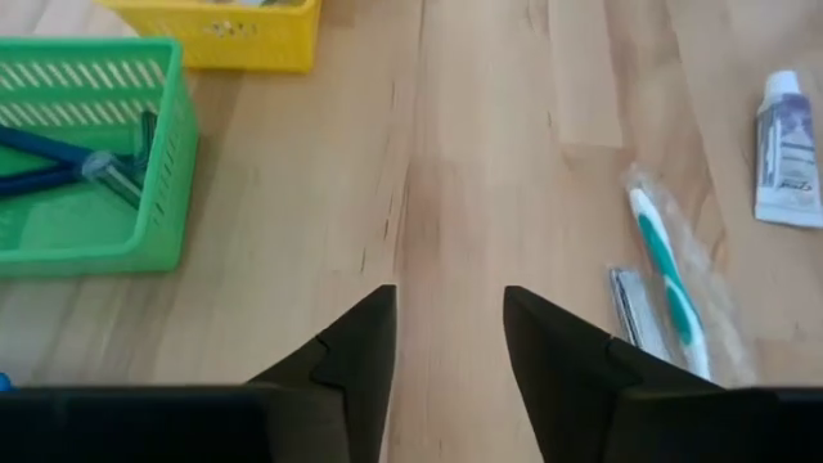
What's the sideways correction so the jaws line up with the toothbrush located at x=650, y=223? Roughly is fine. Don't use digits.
right: twelve centimetres
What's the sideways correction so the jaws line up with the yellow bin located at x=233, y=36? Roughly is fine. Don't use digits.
left: eleven centimetres
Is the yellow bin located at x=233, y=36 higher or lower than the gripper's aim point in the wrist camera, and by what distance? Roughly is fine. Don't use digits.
up: eight centimetres
